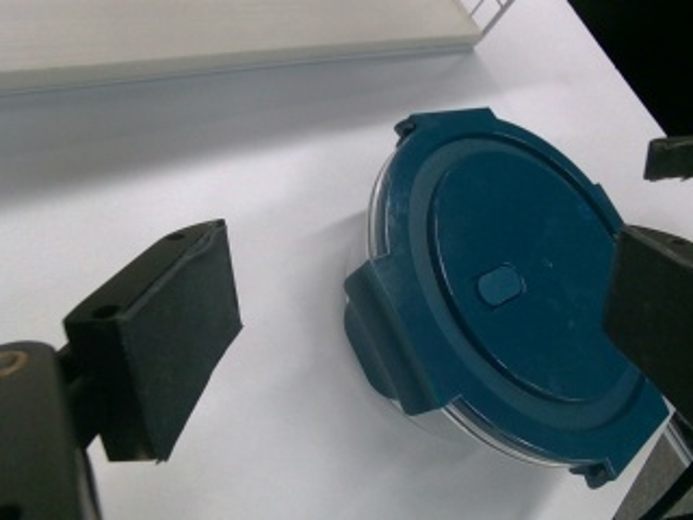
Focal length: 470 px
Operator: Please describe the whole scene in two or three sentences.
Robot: A clear container with a dark blue clip-on lid stands on a white surface, between the black jaws of a gripper. A pale, flat board or panel is visible along the top of the view, and the area beyond the edge of the surface at the upper right is dark.
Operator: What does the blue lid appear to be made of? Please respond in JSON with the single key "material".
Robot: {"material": "plastic"}
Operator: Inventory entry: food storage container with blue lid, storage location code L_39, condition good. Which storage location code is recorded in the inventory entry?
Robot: The recorded storage location code is L_39.
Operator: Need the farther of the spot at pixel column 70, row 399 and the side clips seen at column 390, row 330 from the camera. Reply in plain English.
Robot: The side clips seen at column 390, row 330 is the farther one.
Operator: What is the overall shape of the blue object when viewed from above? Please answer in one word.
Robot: Round
